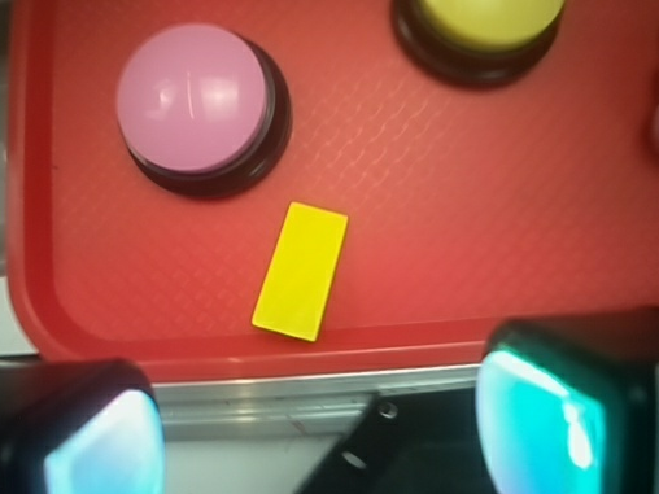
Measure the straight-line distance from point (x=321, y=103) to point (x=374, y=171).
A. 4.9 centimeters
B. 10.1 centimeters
A
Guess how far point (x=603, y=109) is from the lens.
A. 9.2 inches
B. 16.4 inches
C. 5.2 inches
A
